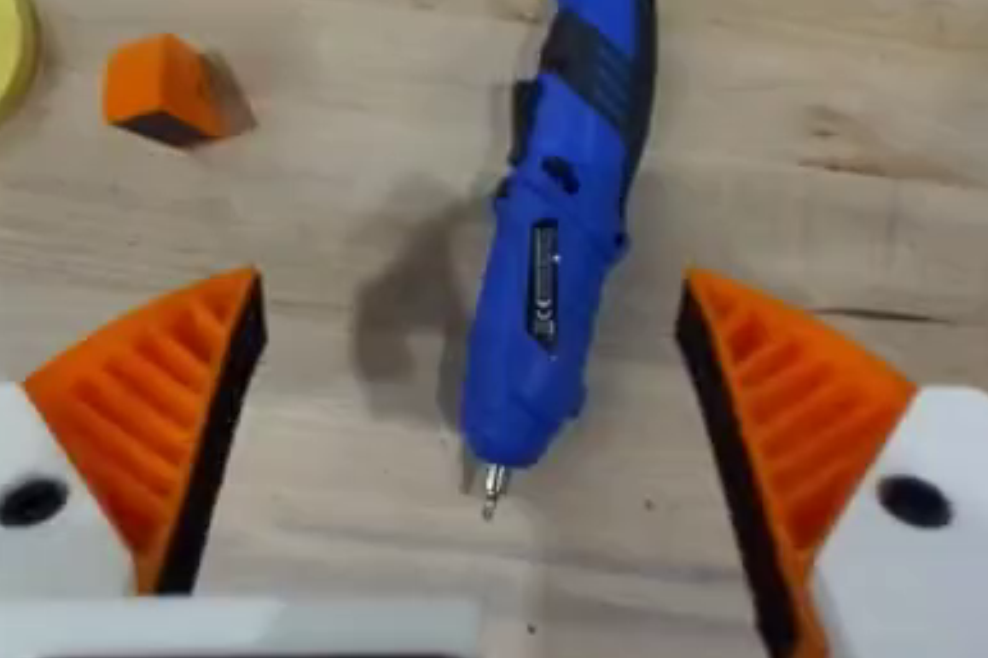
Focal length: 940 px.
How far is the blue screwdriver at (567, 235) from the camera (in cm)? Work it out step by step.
Real span ≈ 5.3 cm
Endpoints: (496, 222), (624, 247)
Span in the image = √((624 - 496)² + (247 - 222)²) = 130 px
Depth = focal length · real span / span in the image = 940 · 5.3 / 130 = 38.3 cm
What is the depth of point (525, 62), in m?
0.402
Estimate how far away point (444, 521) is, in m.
0.399
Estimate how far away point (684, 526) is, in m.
0.398
